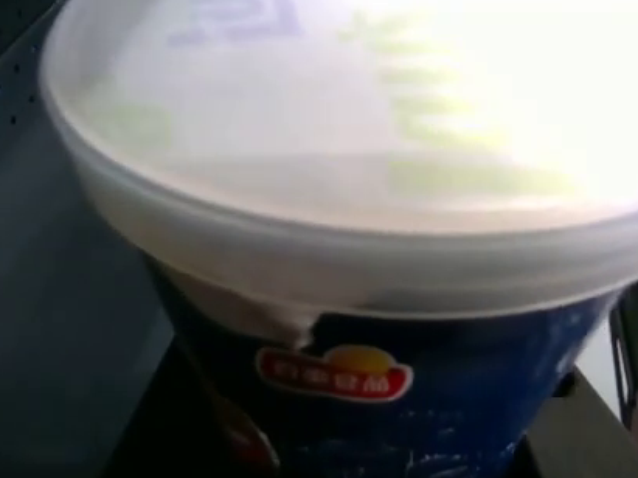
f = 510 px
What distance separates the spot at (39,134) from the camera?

37.4 centimeters

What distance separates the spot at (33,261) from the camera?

28.9 centimeters

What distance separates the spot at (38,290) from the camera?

27.5 centimeters

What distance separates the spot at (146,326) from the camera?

26.1 centimeters

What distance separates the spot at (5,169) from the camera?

34.8 centimeters

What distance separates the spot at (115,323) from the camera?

26.1 centimeters

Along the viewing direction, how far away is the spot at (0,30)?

35.5 centimeters

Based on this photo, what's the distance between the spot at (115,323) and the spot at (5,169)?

16.5 centimeters

